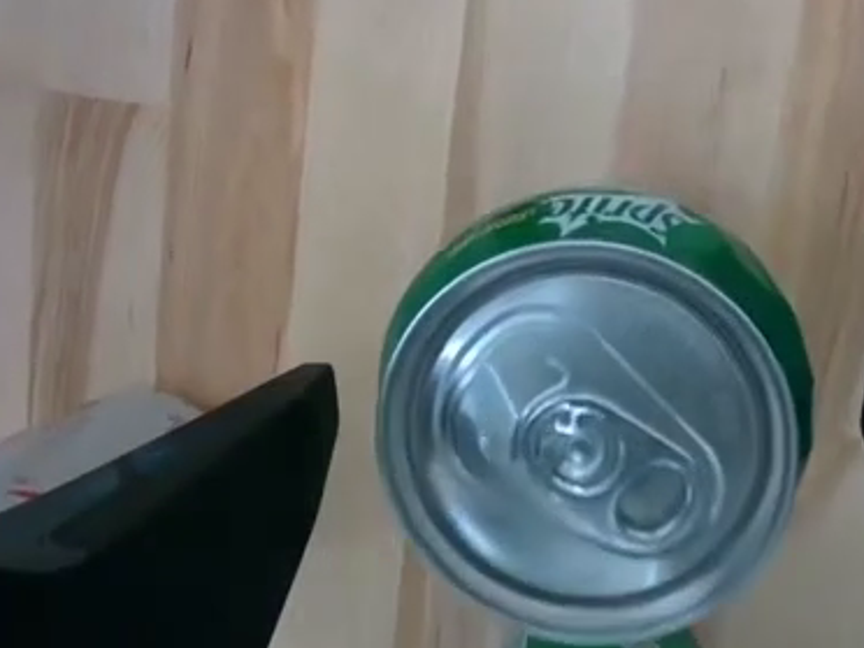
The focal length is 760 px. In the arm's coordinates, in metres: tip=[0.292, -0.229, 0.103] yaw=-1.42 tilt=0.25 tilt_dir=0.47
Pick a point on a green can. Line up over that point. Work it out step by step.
Green can: at (595, 412)
Where the gripper would land: (603, 397)
Gap right in the picture ≈ -0.001 m
Gap up in the picture ≈ 0.002 m
Picture right, in the arm's axes = (cos(yaw), sin(yaw)) = (cos(-1.42), sin(-1.42)) = (0.150, -0.989)
Picture up, in the arm's axes = (-sin(yaw), cos(yaw)) = (0.989, 0.150)
Move = gap right × picture right + gap up × picture up = -0.001 × (0.150, -0.989) + 0.002 × (0.989, 0.150) = (0.002, 0.001) m
Goal = tip + move = (0.292, -0.229) + (0.002, 0.001) = (0.294, -0.228) m
Length of the move = √(0.002² + 0.001²) = 0.002 m
Lined up to begin with (within 0.02 m)? 0.002 < 0.02, so yes
